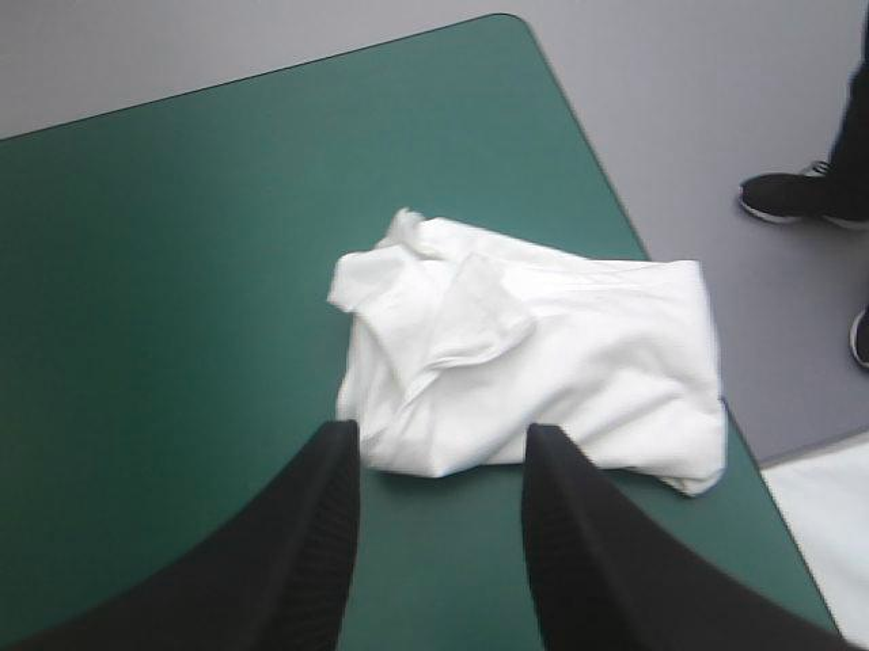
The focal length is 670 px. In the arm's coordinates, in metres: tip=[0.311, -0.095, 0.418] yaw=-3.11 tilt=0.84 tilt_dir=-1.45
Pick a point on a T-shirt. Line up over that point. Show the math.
T-shirt: pixel (543, 368)
Where the gripper would land: (480, 592)
Gap right in the picture ≈ 0.046 m
Gap up in the picture ≈ 0.140 m
Picture right, in the arm's axes = (cos(yaw), sin(yaw)) = (cos(-3.11), sin(-3.11)) = (-1.000, -0.032)
Picture up, in the arm's axes = (-sin(yaw), cos(yaw)) = (0.032, -1.000)
Move = gap right * picture right + gap up * picture up = 0.046 * (-1.000, -0.032) + 0.140 * (0.032, -1.000) = (-0.042, -0.141) m
Target = tip + move = (0.311, -0.095) + (-0.042, -0.141) = (0.269, -0.236) m
Length of the move = sqrt((-0.042)^2 + (-0.141)^2) = 0.147 m
Already lined up (within 0.02 m)? 0.147 >= 0.02, so no
